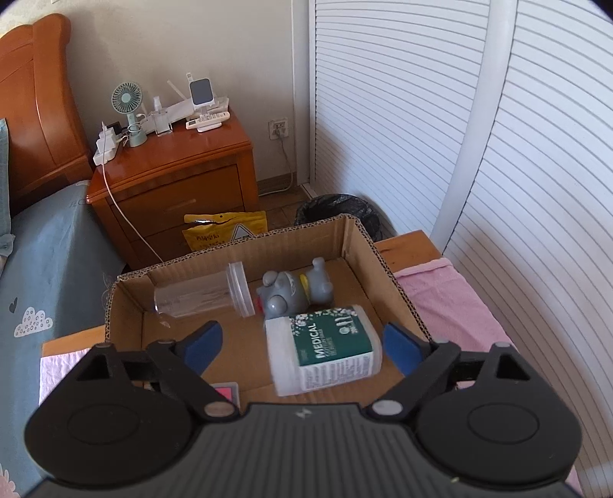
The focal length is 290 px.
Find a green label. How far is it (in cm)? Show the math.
Pixel: (328, 334)
Edge pixels: (294, 342), (363, 327)
Span in pixels = √((363 - 294)² + (342 - 327)²) = 71 px
True span ≈ 5.4 cm
Depth = focal length · true span / span in pixels = 290 · 5.4 / 71 = 22.1 cm
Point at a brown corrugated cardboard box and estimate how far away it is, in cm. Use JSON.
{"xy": [360, 275], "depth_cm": 29.5}
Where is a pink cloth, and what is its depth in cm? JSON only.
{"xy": [450, 307], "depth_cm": 28.9}
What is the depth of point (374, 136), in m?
0.75
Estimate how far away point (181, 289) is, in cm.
24.1
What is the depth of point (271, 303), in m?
0.25
